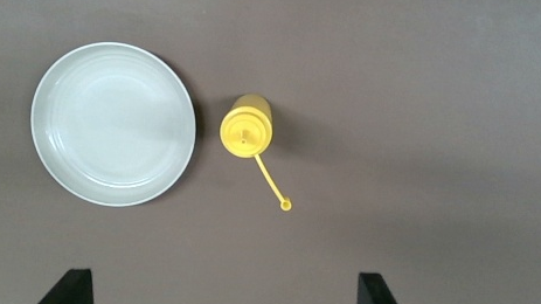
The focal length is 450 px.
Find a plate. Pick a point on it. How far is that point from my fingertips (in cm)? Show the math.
Where the fingertips would meet: at (229, 282), depth ≈ 16.4 cm
Plate: at (111, 116), depth ≈ 55.2 cm
Forward = object depth - fingertip depth = 55.2 - 16.4 = 38.8 cm
Right of the fingertips ≈ -16.9 cm
Down from the fingertips ≈ -6.1 cm
Straight-line distance = √(forward² + right² + down²) = √(38.8² + (-16.9)² + (-6.1)²) = 42.8 cm
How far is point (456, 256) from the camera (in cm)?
57.1
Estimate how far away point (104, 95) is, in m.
0.548
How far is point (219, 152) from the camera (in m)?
0.561
